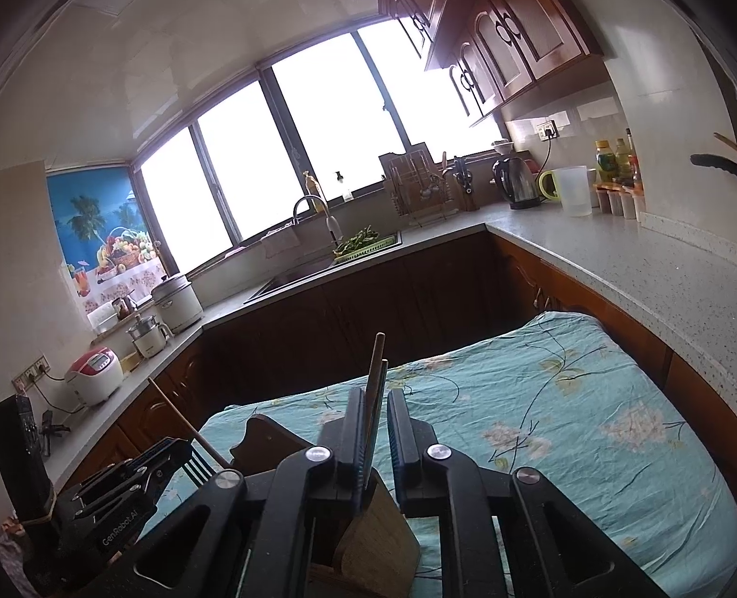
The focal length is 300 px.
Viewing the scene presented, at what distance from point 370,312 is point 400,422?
1128 millimetres

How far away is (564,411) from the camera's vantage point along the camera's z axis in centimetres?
25.8

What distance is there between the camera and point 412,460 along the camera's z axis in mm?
71

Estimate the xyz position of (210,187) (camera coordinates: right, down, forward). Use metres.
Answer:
(-1.049, -0.760, 1.665)

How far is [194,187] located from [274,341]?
4.237 ft

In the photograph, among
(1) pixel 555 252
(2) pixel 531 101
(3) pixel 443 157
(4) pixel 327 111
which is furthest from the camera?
(4) pixel 327 111

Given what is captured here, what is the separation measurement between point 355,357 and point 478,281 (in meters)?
0.63

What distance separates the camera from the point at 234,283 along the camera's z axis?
1777 millimetres

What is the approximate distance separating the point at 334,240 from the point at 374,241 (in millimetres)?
391

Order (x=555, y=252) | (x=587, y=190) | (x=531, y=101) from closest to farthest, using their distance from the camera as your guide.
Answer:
(x=555, y=252) → (x=587, y=190) → (x=531, y=101)

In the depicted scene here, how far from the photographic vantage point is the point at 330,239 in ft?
5.33

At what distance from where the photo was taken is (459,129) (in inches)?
60.91

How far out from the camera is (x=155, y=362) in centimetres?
101.5

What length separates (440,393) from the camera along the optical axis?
0.37 meters

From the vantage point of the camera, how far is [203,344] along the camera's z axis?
1285 mm

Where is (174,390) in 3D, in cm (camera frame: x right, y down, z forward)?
(-82.3, 37.4, 100.7)

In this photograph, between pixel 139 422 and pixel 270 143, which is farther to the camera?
pixel 270 143

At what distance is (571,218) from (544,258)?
29.6cm

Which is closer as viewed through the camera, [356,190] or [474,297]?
[474,297]

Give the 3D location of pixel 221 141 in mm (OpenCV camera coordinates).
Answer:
(-962, -1058, 1567)

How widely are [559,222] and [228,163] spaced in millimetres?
1852

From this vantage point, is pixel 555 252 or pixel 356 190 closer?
pixel 555 252

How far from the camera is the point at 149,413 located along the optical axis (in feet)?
2.73
